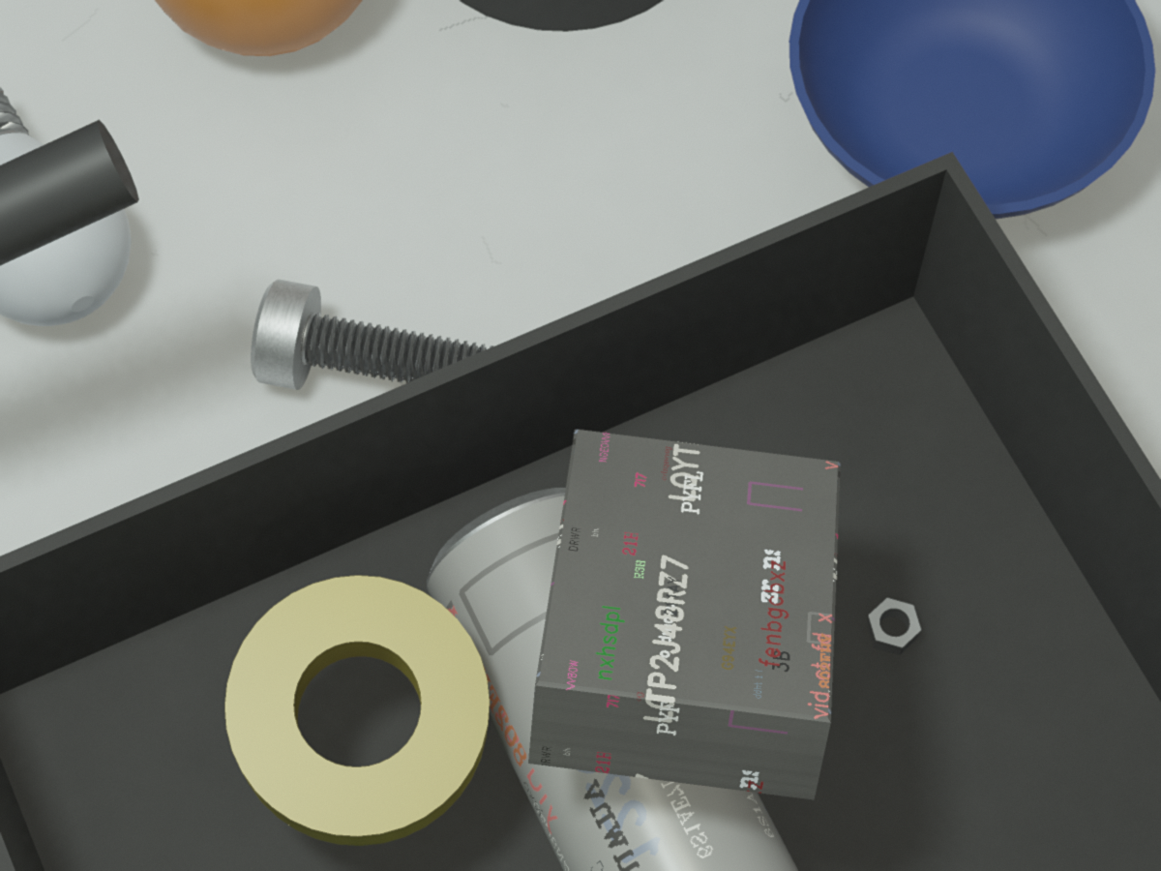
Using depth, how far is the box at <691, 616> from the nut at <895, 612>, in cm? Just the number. 11.8
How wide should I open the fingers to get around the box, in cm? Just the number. 6.7
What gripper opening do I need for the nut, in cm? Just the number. 1.4
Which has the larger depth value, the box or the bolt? bolt
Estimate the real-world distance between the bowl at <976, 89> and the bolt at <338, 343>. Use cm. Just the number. 21.5
